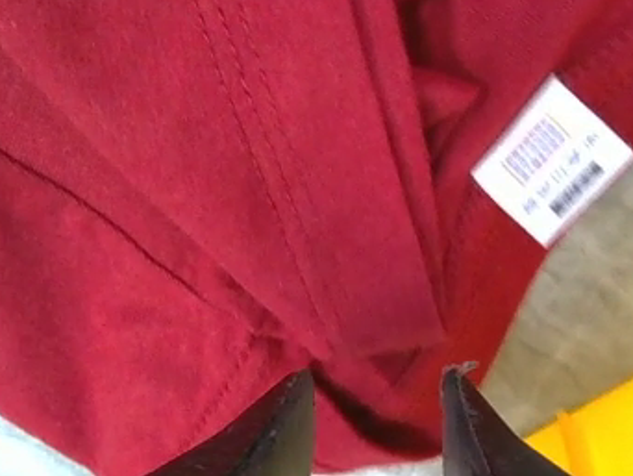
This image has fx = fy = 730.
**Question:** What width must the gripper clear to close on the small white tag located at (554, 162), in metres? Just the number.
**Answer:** 0.025

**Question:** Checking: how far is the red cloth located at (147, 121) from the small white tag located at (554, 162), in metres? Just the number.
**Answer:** 0.077

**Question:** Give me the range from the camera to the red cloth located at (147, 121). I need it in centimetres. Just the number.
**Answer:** 13.1

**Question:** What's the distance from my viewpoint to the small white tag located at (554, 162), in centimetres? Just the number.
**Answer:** 14.4

